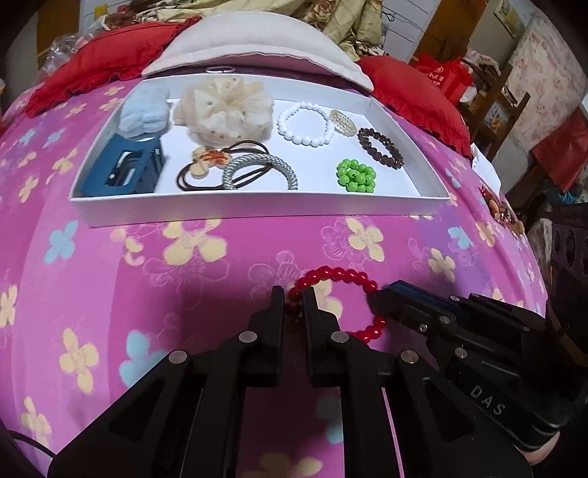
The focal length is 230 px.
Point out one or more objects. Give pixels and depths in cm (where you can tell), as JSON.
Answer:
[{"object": "white tray", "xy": [257, 209], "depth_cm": 15.1}, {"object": "red bead bracelet", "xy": [334, 275]}, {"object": "floral bedspread", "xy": [183, 279], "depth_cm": 12.5}]

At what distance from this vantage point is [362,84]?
34.5 cm

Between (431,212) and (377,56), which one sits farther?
(377,56)

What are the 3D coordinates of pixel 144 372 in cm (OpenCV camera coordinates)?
(-8.1, 7.3, 9.0)

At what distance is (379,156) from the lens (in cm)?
24.0

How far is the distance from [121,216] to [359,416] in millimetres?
164

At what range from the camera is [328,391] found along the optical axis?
111 mm

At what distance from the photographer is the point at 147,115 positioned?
0.154m

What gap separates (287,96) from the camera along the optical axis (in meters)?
0.266

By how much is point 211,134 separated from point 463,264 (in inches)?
11.29

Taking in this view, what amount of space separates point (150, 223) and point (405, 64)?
0.695 m

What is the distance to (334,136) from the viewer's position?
0.806 ft

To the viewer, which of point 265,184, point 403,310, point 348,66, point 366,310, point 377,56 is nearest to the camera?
point 403,310

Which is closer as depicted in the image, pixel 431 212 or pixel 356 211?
pixel 356 211

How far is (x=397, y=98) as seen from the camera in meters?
0.384

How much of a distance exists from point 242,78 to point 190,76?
0.070 meters

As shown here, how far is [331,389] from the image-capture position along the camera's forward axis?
11.2 centimetres

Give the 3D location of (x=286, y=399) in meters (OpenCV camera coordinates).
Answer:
(-0.002, 0.088, 0.104)
